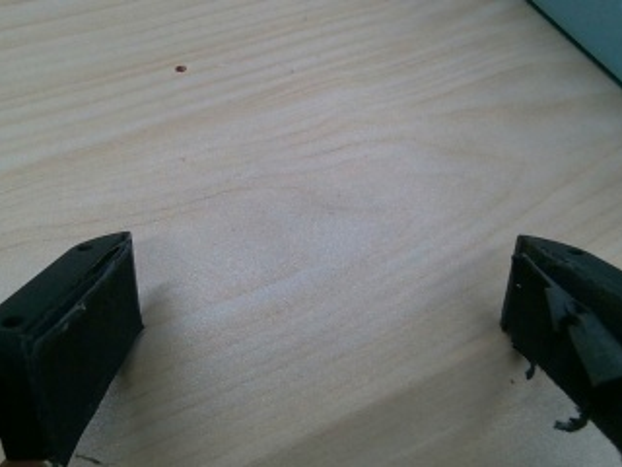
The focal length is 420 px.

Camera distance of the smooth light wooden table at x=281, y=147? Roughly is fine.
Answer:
Roughly 6 in.
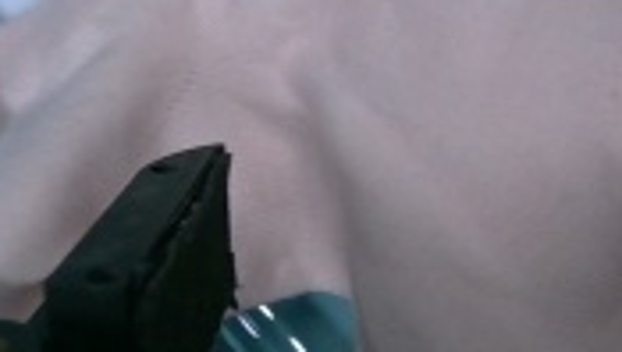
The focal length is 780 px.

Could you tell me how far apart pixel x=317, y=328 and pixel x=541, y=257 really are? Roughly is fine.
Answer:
Roughly 3 in.
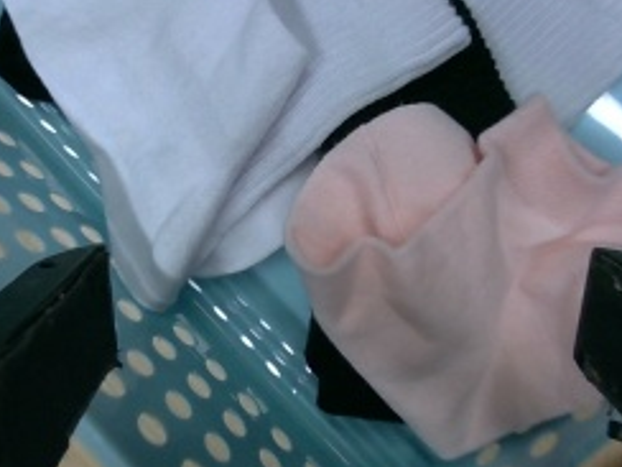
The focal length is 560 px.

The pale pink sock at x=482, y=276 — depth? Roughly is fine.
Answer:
Roughly 6 in.
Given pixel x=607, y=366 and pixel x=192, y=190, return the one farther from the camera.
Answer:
Pixel x=192, y=190.
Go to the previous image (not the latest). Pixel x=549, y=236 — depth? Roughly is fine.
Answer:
Roughly 4 in.
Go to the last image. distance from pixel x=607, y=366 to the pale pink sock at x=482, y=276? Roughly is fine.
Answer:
Roughly 2 in.
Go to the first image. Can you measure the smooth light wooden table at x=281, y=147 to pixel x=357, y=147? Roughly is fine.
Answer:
Roughly 1 in.
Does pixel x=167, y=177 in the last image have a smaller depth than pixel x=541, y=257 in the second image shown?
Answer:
No.
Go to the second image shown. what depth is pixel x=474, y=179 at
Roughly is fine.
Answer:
Roughly 4 in.
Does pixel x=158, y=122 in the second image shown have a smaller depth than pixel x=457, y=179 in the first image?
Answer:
Yes.
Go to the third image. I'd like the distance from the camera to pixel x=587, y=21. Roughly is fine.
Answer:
Roughly 7 in.
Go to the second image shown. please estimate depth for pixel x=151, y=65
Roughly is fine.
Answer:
Roughly 5 in.
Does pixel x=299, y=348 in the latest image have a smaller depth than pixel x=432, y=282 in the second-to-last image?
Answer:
No.
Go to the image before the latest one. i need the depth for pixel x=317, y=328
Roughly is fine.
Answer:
Roughly 6 in.
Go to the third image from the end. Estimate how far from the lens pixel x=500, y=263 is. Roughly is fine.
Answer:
Roughly 6 in.
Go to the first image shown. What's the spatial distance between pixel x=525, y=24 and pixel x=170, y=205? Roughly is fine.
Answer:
Roughly 7 in.
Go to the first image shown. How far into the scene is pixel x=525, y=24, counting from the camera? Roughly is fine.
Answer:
Roughly 8 in.
